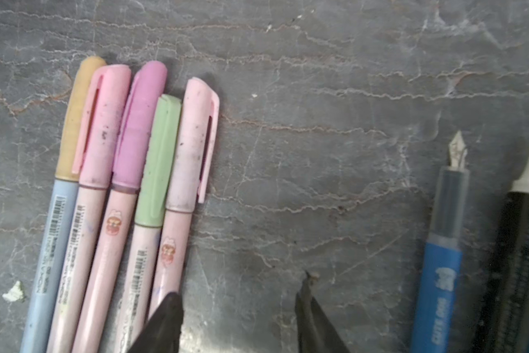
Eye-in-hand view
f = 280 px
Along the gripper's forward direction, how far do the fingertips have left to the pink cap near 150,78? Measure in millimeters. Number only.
73
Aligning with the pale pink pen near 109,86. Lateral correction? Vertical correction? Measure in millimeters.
left: 61, then up: 54
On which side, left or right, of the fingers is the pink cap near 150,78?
left
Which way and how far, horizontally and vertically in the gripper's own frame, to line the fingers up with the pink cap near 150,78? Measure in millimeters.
left: 41, then up: 58
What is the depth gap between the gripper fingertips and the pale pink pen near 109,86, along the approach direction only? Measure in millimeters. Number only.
71
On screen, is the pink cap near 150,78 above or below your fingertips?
above
